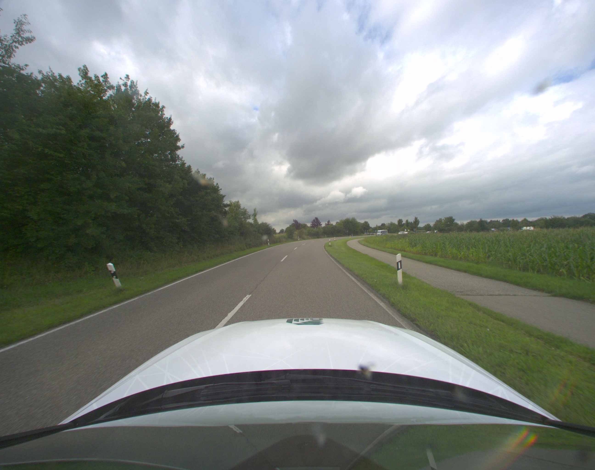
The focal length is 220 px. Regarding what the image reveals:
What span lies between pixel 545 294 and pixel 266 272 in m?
9.22

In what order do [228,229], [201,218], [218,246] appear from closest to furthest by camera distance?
[201,218] < [218,246] < [228,229]

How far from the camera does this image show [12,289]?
7.43m

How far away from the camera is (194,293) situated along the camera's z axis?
631 centimetres

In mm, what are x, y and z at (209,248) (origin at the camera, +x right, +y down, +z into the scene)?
(-8713, 1341, 20918)

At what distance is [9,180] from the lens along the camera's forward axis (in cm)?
815

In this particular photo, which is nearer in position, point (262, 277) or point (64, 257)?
point (262, 277)

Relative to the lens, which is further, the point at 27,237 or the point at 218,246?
the point at 218,246

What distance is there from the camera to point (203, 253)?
1871cm

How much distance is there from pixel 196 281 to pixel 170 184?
9.75 m

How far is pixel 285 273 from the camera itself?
9.33 meters

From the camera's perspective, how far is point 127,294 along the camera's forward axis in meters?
6.27

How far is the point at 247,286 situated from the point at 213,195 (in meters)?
13.5

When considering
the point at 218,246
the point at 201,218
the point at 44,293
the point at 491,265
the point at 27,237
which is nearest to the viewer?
the point at 44,293

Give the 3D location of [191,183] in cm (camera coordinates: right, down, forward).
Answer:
(-831, -374, 1682)

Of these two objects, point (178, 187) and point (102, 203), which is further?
point (178, 187)

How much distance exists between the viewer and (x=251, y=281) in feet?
25.4

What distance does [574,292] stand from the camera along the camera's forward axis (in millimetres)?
6200

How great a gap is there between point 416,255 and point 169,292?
16316mm

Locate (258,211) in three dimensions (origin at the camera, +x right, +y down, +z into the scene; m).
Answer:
(-7.72, -3.88, 39.72)

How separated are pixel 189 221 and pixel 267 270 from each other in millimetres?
11287

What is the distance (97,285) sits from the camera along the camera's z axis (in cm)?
822

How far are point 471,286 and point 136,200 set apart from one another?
1615 centimetres
